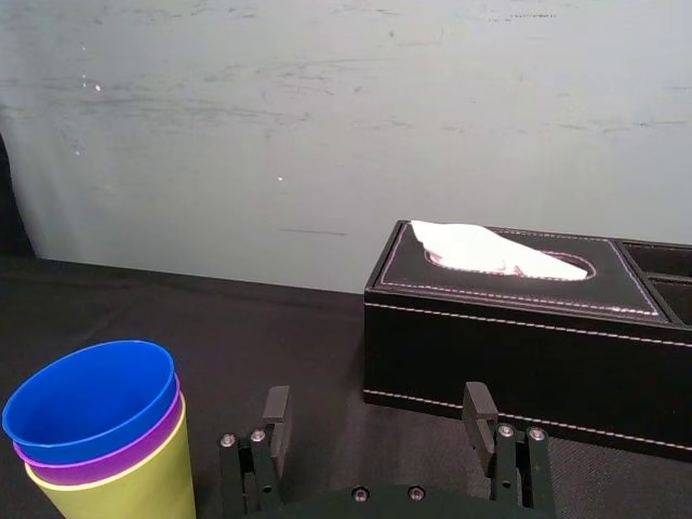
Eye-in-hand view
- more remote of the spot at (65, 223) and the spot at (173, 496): the spot at (65, 223)
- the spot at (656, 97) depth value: 20.1 inches
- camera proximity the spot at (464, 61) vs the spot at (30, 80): the spot at (464, 61)
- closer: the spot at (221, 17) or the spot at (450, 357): the spot at (450, 357)
